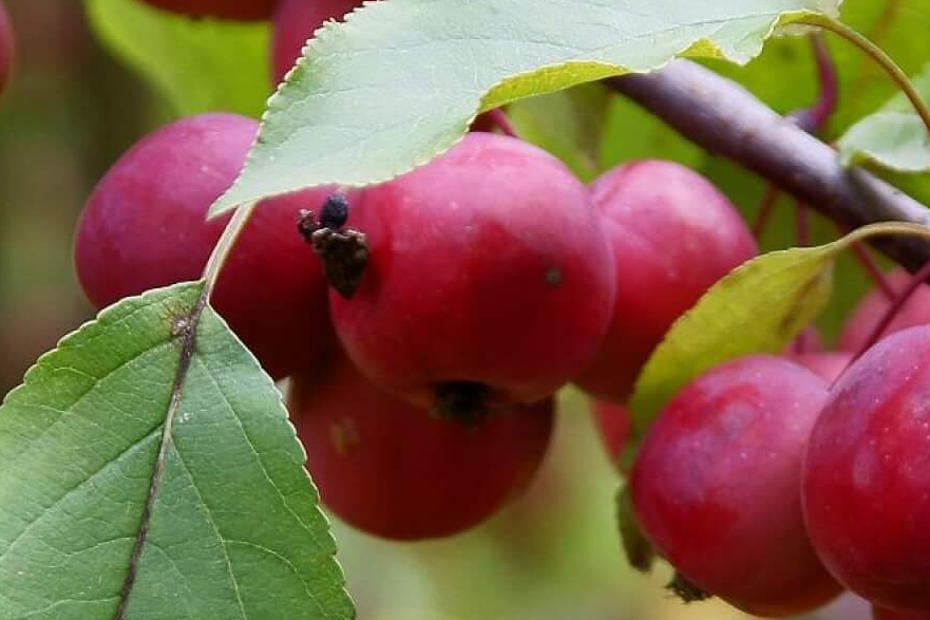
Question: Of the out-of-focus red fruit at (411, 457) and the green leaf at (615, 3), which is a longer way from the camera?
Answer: the out-of-focus red fruit

